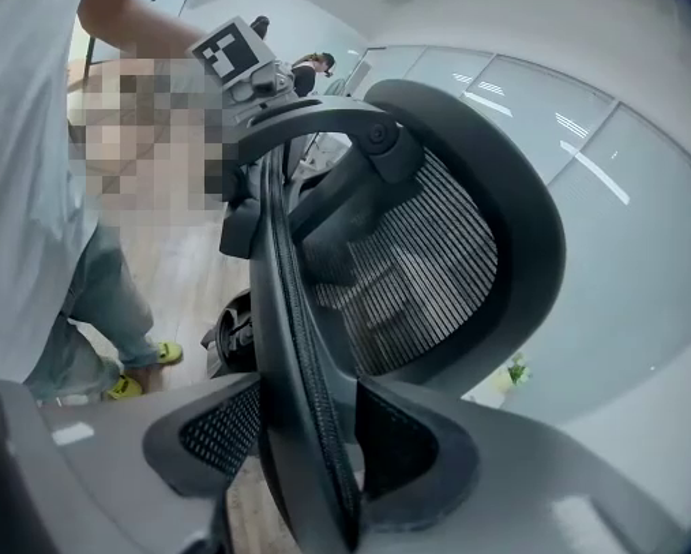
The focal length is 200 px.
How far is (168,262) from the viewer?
1.110m

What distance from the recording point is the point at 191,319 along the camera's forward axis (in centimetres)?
103.3

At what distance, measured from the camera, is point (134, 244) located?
3.256 feet

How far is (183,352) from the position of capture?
0.915 meters

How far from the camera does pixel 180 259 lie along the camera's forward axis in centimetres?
118.1

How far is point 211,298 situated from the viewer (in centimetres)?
119.2

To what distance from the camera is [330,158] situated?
2660 mm
